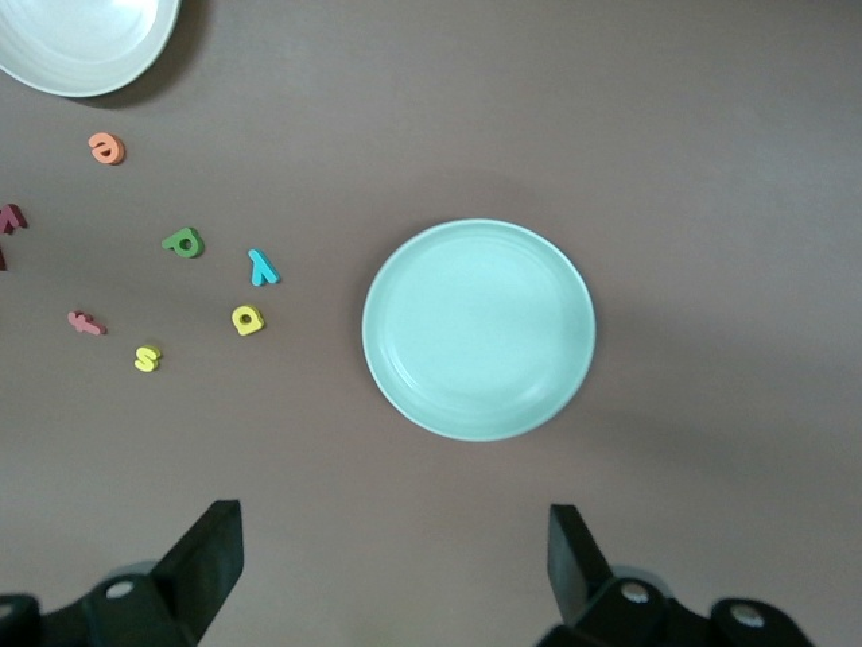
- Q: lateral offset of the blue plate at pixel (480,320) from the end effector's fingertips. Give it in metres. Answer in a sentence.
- The lateral move that lines the hand up with the blue plate is 0.055 m right.
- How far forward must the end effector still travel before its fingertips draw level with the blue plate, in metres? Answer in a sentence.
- Moving straight along its axis, the tool tip reaches the level of the blue plate after 0.309 m.
